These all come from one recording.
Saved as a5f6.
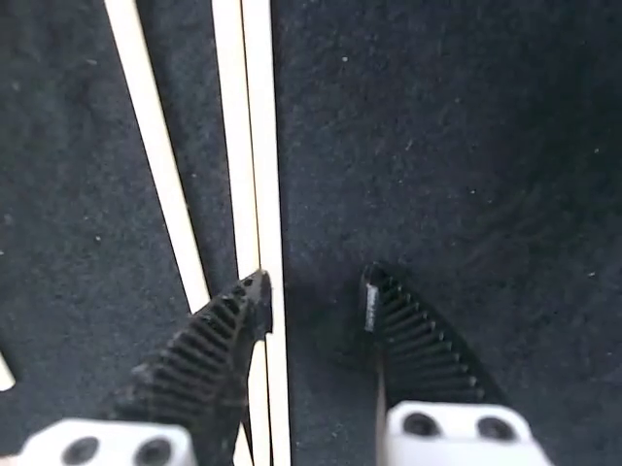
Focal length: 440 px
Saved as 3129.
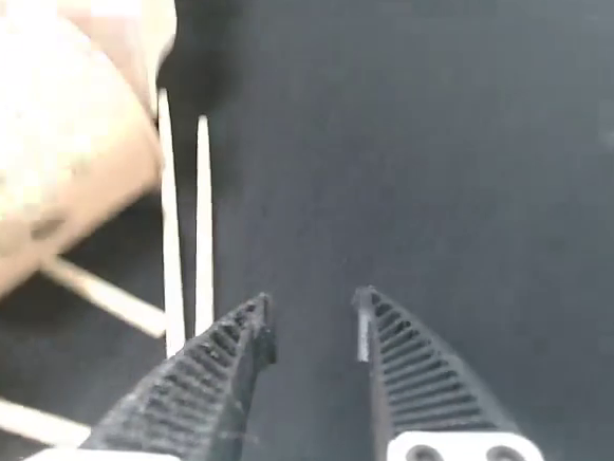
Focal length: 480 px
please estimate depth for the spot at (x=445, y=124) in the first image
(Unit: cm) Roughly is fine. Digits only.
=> 11
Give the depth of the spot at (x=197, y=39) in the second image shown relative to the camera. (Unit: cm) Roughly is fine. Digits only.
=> 25
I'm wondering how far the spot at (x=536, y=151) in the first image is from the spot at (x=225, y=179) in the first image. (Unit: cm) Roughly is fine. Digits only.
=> 8
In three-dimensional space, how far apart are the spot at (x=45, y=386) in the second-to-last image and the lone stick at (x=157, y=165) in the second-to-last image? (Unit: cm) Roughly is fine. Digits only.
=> 8
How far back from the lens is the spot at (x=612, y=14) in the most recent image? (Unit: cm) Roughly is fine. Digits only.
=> 31
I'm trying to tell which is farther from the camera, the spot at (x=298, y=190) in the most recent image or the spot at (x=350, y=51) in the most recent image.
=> spot at (x=350, y=51) in the most recent image
